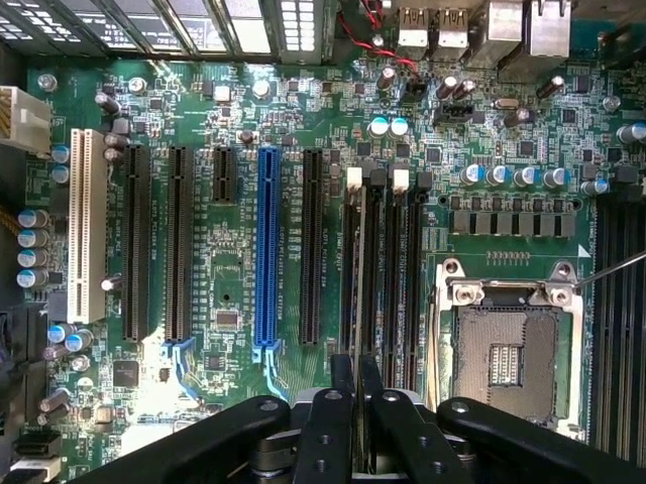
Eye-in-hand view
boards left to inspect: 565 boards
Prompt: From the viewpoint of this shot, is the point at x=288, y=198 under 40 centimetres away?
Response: yes

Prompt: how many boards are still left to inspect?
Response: there are 565 boards left to inspect.

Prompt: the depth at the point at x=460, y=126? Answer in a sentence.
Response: The image puts the point at x=460, y=126 at a depth of 19 centimetres.

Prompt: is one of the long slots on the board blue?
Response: yes, one is

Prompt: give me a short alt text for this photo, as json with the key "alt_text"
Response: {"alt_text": "a black gripper reaching over a green computer motherboard with expansion slots and a processor socket"}

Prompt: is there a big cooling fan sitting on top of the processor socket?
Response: no, there's no fan on the socket.

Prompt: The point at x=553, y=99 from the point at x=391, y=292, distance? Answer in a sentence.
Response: Between the point at x=553, y=99 and the point at x=391, y=292, the distance is 12 centimetres.

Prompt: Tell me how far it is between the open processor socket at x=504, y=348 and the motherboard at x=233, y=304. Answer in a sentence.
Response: The direct distance between the open processor socket at x=504, y=348 and the motherboard at x=233, y=304 works out to 13 centimetres.

